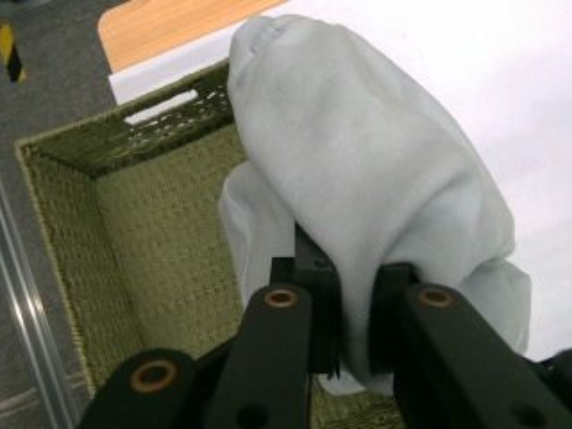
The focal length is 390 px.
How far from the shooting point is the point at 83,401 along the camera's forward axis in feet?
3.69

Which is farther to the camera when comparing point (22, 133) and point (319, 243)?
point (22, 133)

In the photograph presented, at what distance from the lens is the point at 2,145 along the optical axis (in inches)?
47.02

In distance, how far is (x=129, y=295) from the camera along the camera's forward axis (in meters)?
0.45

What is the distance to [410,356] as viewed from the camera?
0.227 feet

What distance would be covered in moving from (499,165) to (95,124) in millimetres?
433

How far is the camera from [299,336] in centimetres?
6.3

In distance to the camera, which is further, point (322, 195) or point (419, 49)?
point (419, 49)

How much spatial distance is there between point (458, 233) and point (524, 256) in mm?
407

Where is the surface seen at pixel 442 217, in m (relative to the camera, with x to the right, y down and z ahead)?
(0.037, 0.001, 0.090)

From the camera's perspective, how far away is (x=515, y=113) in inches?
17.31

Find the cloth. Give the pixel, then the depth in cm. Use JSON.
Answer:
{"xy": [361, 168], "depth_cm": 9.4}

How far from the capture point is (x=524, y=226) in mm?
430

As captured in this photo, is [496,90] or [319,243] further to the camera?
[496,90]

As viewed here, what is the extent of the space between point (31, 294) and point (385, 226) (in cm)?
134.3

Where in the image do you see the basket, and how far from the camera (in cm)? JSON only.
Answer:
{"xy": [147, 233], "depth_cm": 45.6}

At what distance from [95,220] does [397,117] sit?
16.45 inches

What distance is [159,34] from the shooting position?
49.3 centimetres

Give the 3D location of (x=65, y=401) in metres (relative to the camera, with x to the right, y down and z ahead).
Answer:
(-0.640, 0.542, 1.129)
